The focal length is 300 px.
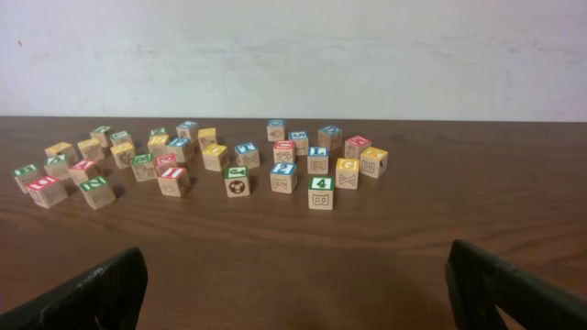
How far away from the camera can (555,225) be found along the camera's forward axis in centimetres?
33.4

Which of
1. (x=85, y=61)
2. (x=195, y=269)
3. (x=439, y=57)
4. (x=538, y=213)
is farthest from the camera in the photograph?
(x=85, y=61)

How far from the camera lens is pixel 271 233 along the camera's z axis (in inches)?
13.57

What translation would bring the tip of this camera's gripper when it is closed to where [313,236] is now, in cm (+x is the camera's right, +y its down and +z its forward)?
(2.6, 4.8, 24.4)

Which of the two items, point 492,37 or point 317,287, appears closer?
point 317,287

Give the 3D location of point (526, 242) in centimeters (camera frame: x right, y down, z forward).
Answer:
(25.3, 8.4, 31.5)

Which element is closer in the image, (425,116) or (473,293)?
(473,293)

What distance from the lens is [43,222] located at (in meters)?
0.380

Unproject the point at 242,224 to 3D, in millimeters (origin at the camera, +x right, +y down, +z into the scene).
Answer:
(-58, 73, 361)

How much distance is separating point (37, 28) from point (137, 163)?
0.448 meters

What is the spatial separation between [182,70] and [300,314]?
0.535m

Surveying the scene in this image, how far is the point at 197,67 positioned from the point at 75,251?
15.99 inches

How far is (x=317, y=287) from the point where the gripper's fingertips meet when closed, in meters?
0.205

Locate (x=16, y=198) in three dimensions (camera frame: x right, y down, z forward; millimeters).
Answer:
(-396, 50, 427)

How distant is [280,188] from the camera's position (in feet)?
1.336

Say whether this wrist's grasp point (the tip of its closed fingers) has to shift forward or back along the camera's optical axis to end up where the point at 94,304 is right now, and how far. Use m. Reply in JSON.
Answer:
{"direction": "back", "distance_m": 0.025}

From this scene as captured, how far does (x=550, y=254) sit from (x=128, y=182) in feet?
1.751

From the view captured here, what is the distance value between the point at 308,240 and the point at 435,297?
13.3 centimetres

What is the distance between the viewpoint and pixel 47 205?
1.319ft

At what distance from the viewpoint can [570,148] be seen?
1.553 ft

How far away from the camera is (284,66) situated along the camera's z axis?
1.903 ft

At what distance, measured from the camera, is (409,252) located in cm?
31.1

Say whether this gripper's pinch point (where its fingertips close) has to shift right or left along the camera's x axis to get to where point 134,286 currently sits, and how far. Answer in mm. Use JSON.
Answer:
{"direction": "left", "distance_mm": 45}

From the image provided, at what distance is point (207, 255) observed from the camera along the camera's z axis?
1.051 ft

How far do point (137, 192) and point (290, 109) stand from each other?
0.334m

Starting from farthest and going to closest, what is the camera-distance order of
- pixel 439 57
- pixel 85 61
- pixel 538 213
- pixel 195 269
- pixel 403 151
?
pixel 85 61 > pixel 439 57 > pixel 403 151 > pixel 538 213 > pixel 195 269

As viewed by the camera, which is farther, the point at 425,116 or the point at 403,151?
the point at 425,116
